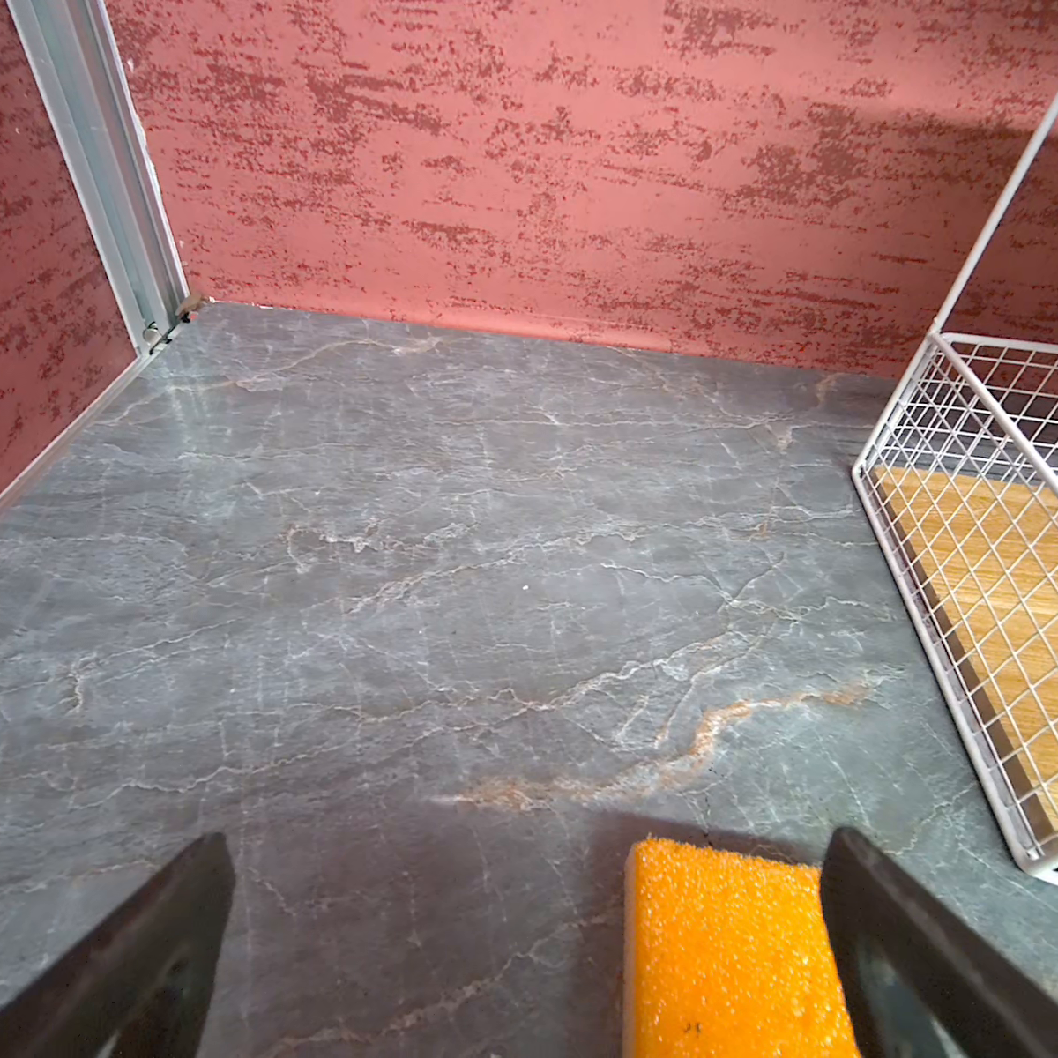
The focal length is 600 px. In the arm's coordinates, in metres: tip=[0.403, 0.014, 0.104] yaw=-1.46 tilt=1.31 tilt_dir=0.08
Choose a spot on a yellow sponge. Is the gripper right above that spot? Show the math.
Yellow sponge: pixel (734, 986)
Where the gripper would land: (489, 1018)
Gap right in the picture ≈ 0.060 m
Gap up in the picture ≈ 0.002 m
Picture right, in the arm's axes = (cos(yaw), sin(yaw)) = (cos(-1.46), sin(-1.46)) = (0.111, -0.994)
Picture up, in the arm's axes = (-sin(yaw), cos(yaw)) = (0.994, 0.111)
Move = gap right × picture right + gap up × picture up = 0.060 × (0.111, -0.994) + 0.002 × (0.994, 0.111) = (0.009, -0.059) m
Target = tip + move = (0.403, 0.014) + (0.009, -0.059) = (0.412, -0.045) m
Distance to move = √(0.009² + (-0.059)²) = 0.060 m
Lined up (within 0.02 m)? 0.060 ≥ 0.02, so no
